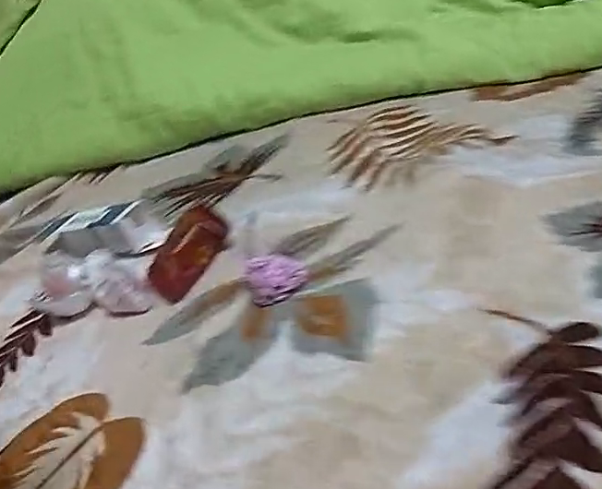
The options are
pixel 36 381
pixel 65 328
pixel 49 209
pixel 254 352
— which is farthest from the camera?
pixel 49 209

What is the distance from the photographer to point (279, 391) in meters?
0.286

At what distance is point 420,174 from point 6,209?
19.32 inches

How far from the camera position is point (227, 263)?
392mm

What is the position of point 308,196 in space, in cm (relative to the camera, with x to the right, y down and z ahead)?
(0.6, -3.6, 42.9)

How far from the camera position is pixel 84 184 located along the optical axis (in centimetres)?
61.8

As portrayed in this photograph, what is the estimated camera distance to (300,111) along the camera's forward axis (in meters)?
0.559

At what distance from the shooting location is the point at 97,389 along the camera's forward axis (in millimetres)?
332

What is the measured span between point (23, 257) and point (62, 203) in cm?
11.1

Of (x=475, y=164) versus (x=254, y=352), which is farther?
(x=475, y=164)

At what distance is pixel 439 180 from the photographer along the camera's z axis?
38.0 cm

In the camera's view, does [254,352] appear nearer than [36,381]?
Yes

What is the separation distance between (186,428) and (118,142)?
16.45 inches

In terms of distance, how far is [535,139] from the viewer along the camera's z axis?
1.372 ft

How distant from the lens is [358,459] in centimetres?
23.5

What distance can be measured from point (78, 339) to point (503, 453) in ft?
0.986

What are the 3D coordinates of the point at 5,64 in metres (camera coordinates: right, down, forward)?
(-0.375, -0.258, 0.651)

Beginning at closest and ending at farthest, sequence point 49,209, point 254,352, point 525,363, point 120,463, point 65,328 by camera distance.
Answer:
point 525,363
point 120,463
point 254,352
point 65,328
point 49,209

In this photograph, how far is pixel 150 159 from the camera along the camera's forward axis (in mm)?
618

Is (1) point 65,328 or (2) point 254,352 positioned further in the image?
(1) point 65,328

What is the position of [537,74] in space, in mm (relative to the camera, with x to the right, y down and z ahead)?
(225, -173, 498)

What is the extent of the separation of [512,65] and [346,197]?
23.6cm

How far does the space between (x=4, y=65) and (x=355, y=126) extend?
0.473 metres
